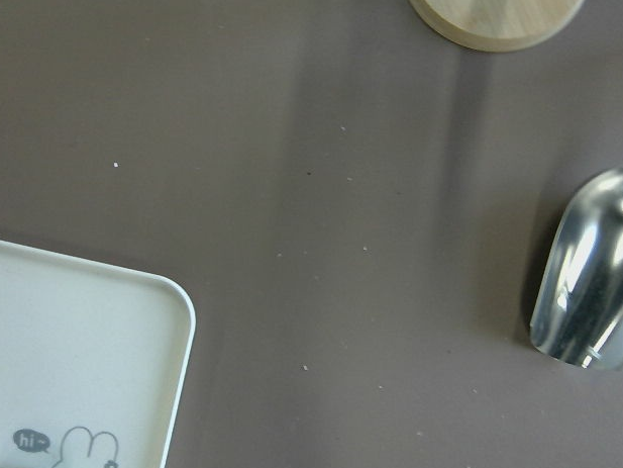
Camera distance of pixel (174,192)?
The range from the camera to pixel (174,192) is 36.0 centimeters.
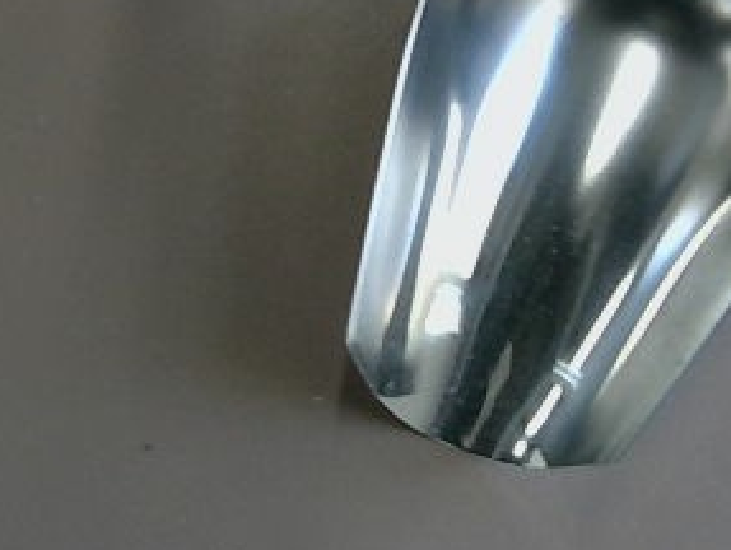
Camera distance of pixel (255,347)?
The range from the camera to pixel (255,347) is 28.8 centimeters.
